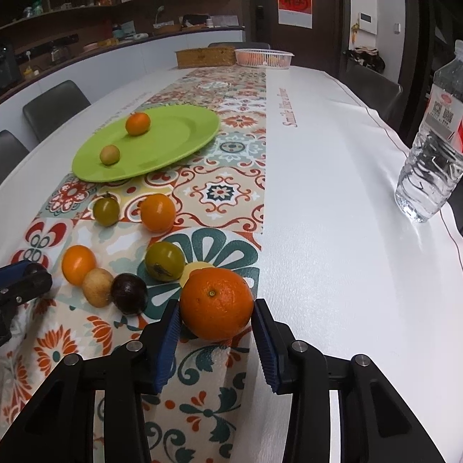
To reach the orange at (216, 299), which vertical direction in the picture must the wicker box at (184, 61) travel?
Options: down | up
down
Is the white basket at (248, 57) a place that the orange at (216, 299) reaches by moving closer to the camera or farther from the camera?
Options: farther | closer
farther
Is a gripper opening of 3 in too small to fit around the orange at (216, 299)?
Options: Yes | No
No
